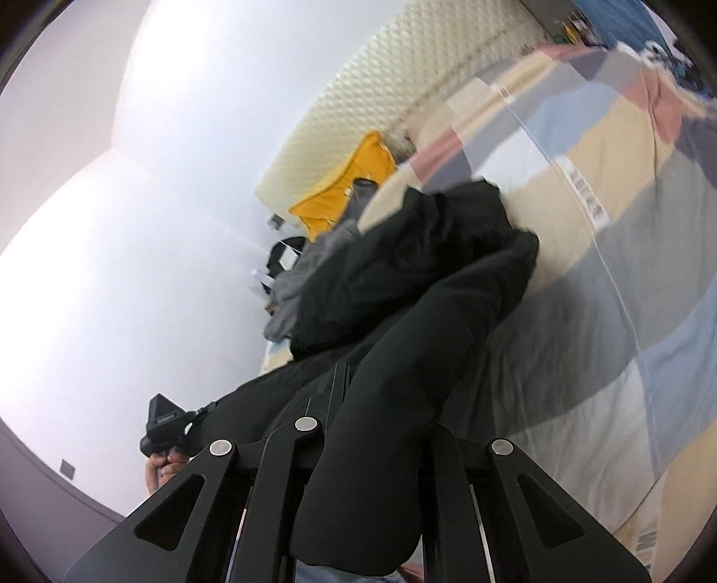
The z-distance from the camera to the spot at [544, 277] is twenty-nine centimetres.
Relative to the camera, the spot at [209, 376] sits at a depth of one hundred thirty-six centimetres.
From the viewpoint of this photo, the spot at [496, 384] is twenty-four centimetres away.
